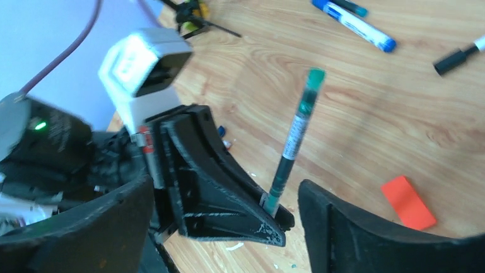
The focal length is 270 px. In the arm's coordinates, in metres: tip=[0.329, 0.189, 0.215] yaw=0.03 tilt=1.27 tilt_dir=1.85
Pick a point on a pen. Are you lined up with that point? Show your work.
Pen: at (316, 77)
Where the gripper would land if lowered straight down: (349, 207)
Offset right in the image ≈ 0.048 m (measured parallel to the ground, though from here the point appears left of the landing spot)
Offset up in the image ≈ 0.059 m
Image right, in the arm's axes = (cos(yaw), sin(yaw)) = (cos(0.03), sin(0.03)) = (1.000, 0.030)
Image up, in the arm's axes = (-sin(yaw), cos(yaw)) = (-0.030, 1.000)
Move = offset right × image right + offset up × image up = 0.048 × (1.000, 0.030) + 0.059 × (-0.030, 1.000) = (0.046, 0.060) m
Goal = tip + move = (0.329, 0.189) + (0.046, 0.060) = (0.375, 0.249) m
Distance to move = √(0.046² + 0.060²) = 0.076 m
Lined up (within 0.02 m)? 0.076 ≥ 0.02, so no
